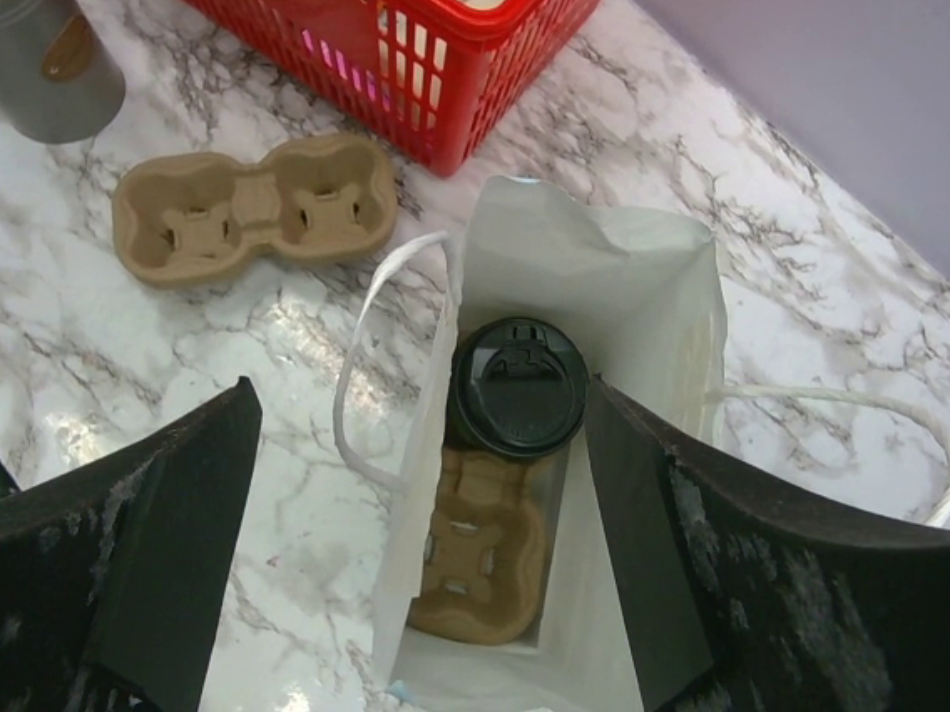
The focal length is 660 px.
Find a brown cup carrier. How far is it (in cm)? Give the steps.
Position in the image: (196, 216)
Edges: (114, 230), (395, 192)
Size in pixels = sqrt((395 - 114)^2 + (230 - 192)^2) = 284 px
Actual size: about 21.4 cm
Depth = focal length * actual size / size in pixels = 660 * 21.4 / 284 = 49.7 cm
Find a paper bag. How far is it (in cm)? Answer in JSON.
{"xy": [623, 279], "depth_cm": 34.1}
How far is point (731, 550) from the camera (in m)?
0.07
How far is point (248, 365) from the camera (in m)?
0.53
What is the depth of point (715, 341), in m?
0.28
